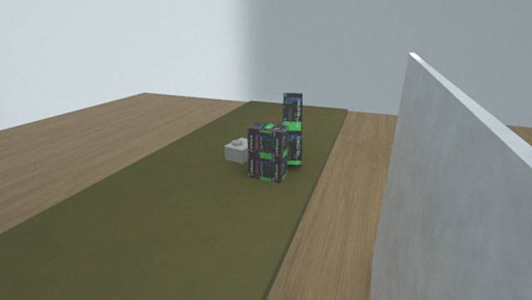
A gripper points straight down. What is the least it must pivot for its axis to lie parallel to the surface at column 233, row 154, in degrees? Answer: 0
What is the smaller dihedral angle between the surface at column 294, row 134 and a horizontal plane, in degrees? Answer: 56
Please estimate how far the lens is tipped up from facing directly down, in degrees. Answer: 68
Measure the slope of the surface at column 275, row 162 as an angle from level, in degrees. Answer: 90
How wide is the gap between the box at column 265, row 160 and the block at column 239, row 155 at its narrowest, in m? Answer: 0.06
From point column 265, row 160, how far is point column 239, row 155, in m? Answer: 0.15
